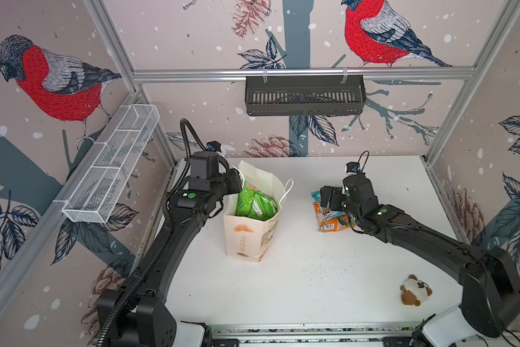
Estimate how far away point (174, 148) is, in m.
1.218
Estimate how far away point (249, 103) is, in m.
0.942
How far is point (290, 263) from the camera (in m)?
0.914
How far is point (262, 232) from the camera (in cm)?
76.6
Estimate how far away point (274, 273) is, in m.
0.895
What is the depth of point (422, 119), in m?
1.109
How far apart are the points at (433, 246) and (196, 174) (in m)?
0.511
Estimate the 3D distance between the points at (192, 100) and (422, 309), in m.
1.068
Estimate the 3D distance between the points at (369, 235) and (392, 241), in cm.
5.3
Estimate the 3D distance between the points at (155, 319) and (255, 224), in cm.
36.0
